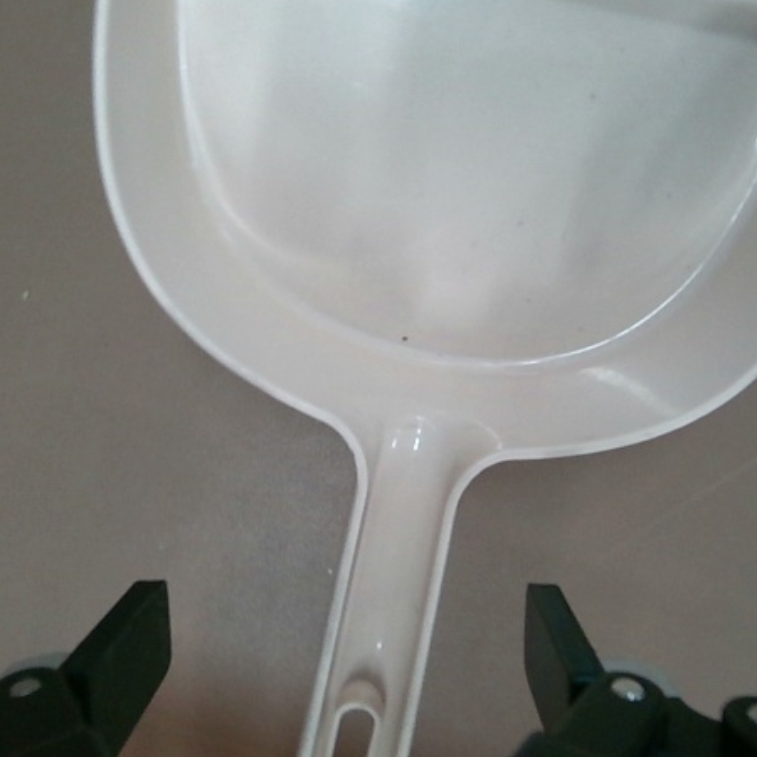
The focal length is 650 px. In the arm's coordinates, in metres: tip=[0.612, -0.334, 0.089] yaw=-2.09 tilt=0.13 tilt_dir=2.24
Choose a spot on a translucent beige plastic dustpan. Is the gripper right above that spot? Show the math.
Translucent beige plastic dustpan: at (488, 214)
Spot straight below the gripper: (363, 537)
Error right in the image ~ 0.042 m
Error up in the image ~ 0.104 m
Image right, in the arm's axes = (cos(yaw), sin(yaw)) = (cos(-2.09), sin(-2.09)) = (-0.496, -0.868)
Image up, in the arm's axes = (-sin(yaw), cos(yaw)) = (0.868, -0.496)
Move = error right * image right + error up * image up = 0.042 * (-0.496, -0.868) + 0.104 * (0.868, -0.496) = (0.069, -0.088) m
Goal = tip + move = (0.612, -0.334) + (0.069, -0.088) = (0.681, -0.422) m
Distance to move = sqrt(0.069**2 + (-0.088)**2) = 0.112 m
Lined up (within 0.02 m)? 0.112 >= 0.02, so no
